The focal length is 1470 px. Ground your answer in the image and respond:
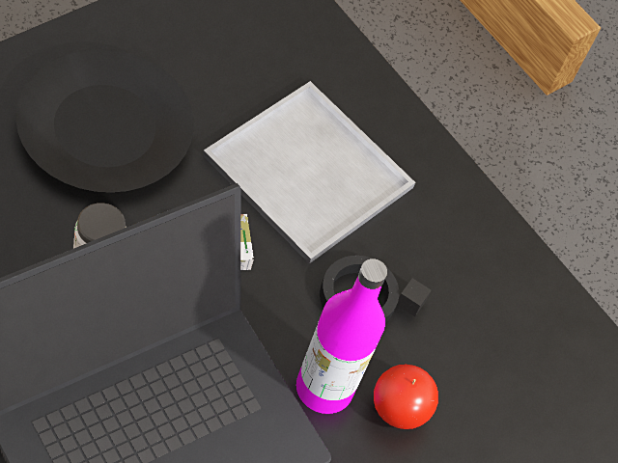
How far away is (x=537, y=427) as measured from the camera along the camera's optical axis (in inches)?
75.66

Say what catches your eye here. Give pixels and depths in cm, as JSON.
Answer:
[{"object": "bottle", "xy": [343, 342], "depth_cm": 172.1}, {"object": "tray", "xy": [309, 171], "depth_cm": 207.1}]

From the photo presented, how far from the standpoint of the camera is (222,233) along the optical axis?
5.925ft

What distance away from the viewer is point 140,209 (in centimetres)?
199.1

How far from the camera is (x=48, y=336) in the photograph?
68.68 inches

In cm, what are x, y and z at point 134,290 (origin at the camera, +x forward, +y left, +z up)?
(178.0, 21.2, -7.2)

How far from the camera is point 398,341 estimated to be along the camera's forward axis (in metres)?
1.953

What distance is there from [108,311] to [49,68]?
1.489 ft

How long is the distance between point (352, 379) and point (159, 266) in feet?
0.902

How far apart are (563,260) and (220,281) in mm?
1389

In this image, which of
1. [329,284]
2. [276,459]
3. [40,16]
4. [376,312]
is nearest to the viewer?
[376,312]

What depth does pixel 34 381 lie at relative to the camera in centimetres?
178.1

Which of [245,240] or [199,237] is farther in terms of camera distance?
[245,240]

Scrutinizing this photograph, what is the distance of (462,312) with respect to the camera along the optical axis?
1.995 m

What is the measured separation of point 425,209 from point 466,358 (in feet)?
0.775

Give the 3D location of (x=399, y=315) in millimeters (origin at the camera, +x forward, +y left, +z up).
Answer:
(1975, -122, -114)

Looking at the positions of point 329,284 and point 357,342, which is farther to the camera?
point 329,284

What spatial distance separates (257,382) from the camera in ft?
6.139
